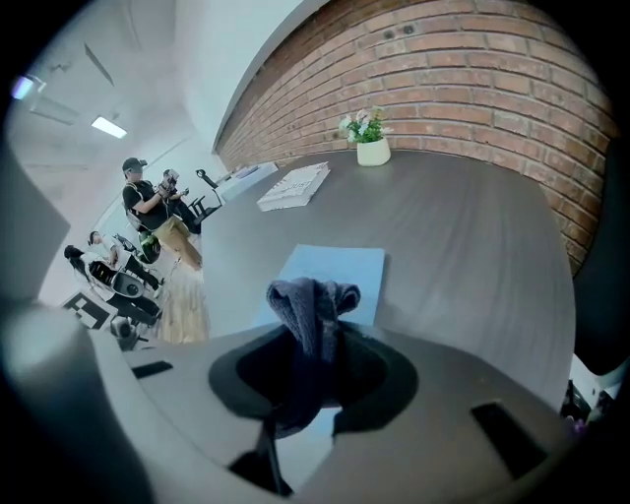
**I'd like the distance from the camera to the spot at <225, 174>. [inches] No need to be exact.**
Around 125 inches

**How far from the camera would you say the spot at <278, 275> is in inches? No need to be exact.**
Around 10 inches

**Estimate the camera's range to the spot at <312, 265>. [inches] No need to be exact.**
Around 9 inches

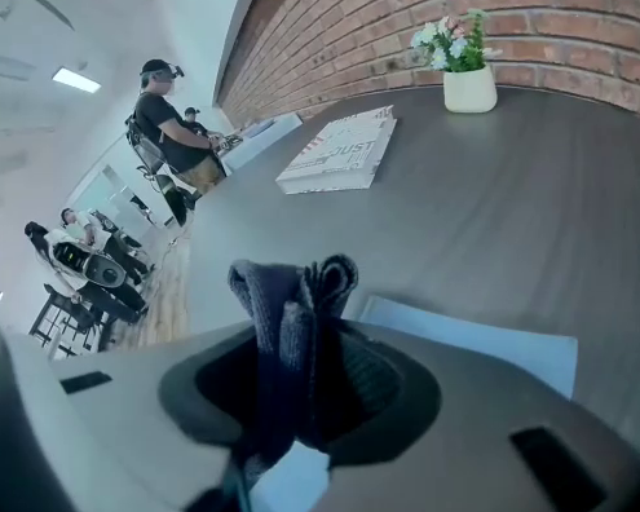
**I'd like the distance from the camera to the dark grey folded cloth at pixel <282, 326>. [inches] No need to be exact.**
Around 3 inches

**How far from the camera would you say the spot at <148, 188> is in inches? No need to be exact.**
Around 115 inches

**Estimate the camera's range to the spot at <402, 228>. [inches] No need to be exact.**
Around 8 inches

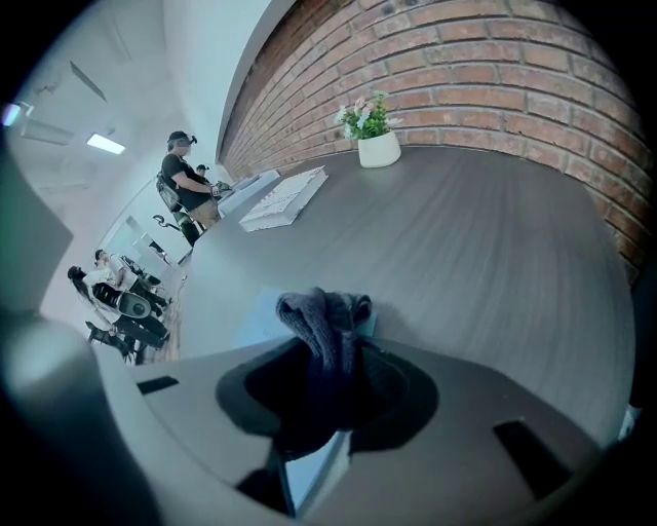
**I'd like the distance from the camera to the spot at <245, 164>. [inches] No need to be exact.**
Around 69 inches

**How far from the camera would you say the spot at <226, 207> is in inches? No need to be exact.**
Around 43 inches

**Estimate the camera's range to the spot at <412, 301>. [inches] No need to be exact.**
Around 5 inches

